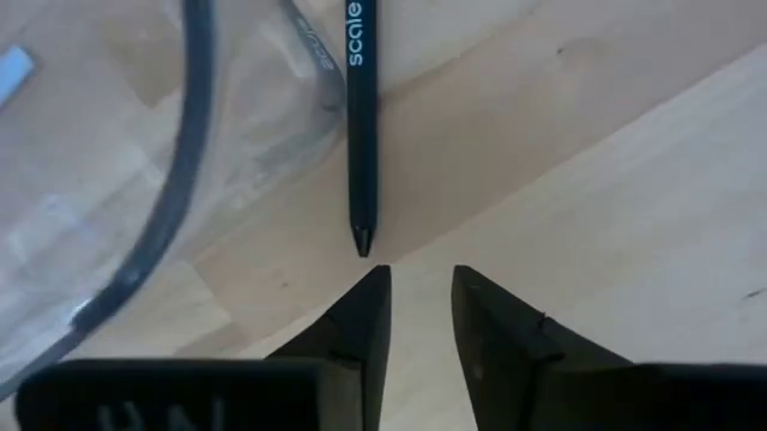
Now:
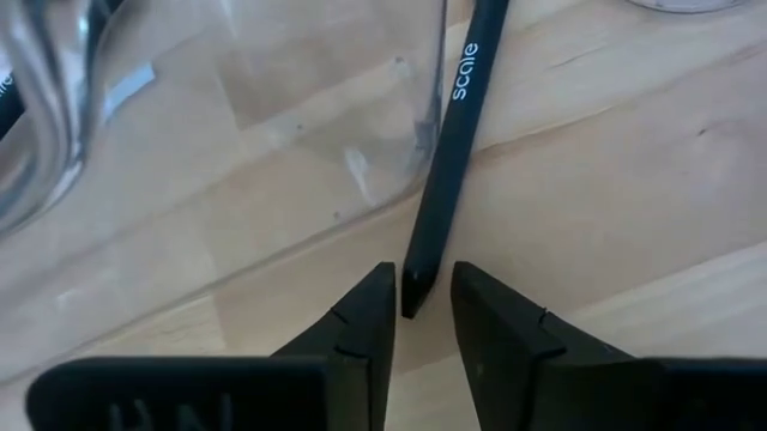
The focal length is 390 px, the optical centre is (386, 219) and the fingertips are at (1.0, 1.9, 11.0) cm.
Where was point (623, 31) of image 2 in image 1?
out of view
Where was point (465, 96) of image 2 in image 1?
[362, 61]
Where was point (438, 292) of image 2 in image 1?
[382, 229]
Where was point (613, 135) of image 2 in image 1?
[490, 64]
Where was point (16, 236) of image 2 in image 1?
out of view
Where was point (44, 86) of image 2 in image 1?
out of view
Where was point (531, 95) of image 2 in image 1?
[413, 34]
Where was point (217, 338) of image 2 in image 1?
[205, 291]
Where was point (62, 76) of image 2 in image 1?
out of view
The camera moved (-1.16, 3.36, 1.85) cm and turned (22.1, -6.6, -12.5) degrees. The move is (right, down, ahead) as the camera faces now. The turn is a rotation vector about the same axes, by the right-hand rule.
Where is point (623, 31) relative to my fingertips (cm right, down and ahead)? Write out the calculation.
Match in image 1: out of view, so can't triangulate
Depth by eye ≈ 11.6 cm
Right of the camera ≈ 7.2 cm
Down from the camera ≈ -5.7 cm
Offset = (right, down, depth) - fingertips = (7.2, -5.7, 11.6) - (1.0, 1.9, 11.0) = (6.2, -7.6, 0.6) cm
Would closing now pinch that exact spot? no
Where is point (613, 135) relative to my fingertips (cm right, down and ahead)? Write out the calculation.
Match in image 1: (490, 64)
Lens distortion: small
With the camera's turn undone = (490, 64) rotated by (-22.1, 6.6, 12.5) degrees = (547, 248)
Disparity in y = 248 - 135 = 113 px
Pixels from centre = 248 - 219 = 29 px
Depth = (focal length × move down - pixels from centre × move ahead) / disparity = (390 × 3.36 - 29 × 1.85) / 113 = (1310.4 - 53.65) / 113 = 1256.75 / 113 = 11.1 cm
Right of the camera = (x - centre x) × depth / focal length = (613 - 386) × 11.1 / 390 = 6.5 cm
Down from the camera = (y - centre y) × depth / focal length = (135 - 219) × 11.1 / 390 = -2.4 cm
Offset = (right, down, depth) - fingertips = (6.5, -2.4, 11.1) - (1.0, 1.9, 11.0) = (5.5, -4.3, 0.1) cm
Would closing now pinch that exact spot? no
